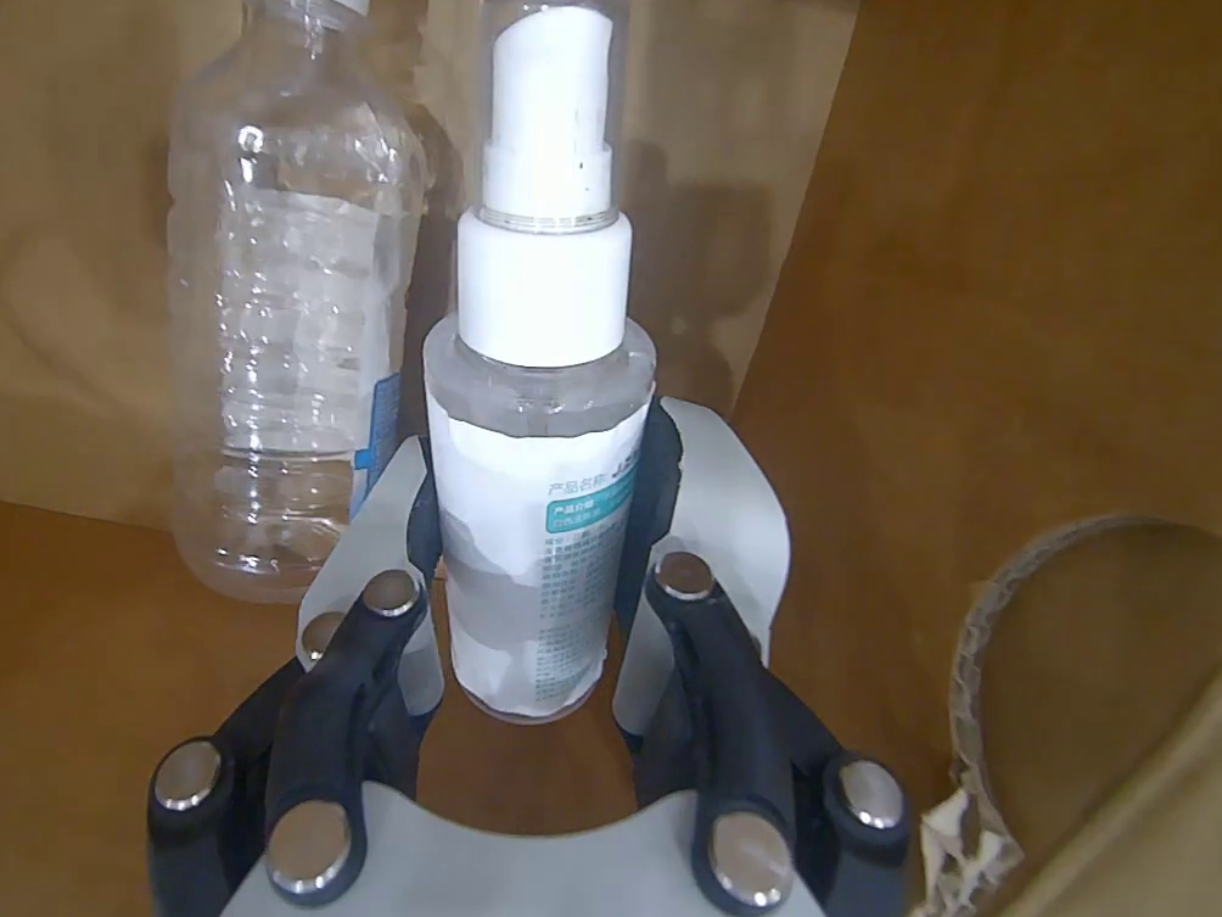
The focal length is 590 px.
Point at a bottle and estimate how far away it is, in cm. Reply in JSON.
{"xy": [541, 368], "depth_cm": 9.0}
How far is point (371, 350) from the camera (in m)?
0.164
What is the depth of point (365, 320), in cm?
16.1
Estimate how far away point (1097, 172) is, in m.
0.079
